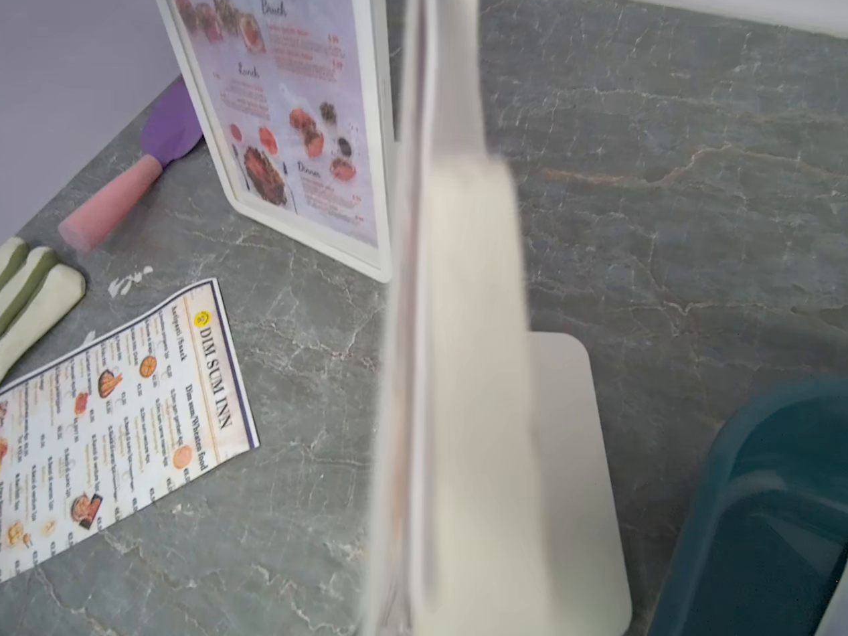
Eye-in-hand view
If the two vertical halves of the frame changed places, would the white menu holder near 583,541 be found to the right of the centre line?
No

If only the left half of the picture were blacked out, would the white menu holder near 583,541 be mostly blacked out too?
No

